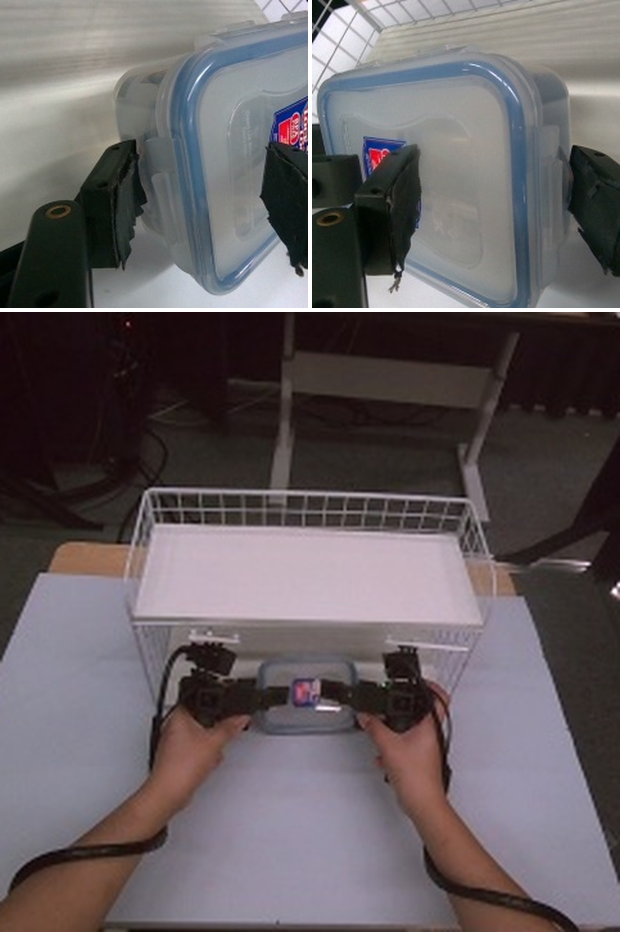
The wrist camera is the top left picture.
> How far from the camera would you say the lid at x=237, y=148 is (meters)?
0.094 m
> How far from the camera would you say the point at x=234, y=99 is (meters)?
0.088 m
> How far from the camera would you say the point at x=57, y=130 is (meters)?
0.139 m
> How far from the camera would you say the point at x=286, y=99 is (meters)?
0.108 m
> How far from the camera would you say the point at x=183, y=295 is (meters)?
0.142 m
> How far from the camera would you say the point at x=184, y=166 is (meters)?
0.083 m
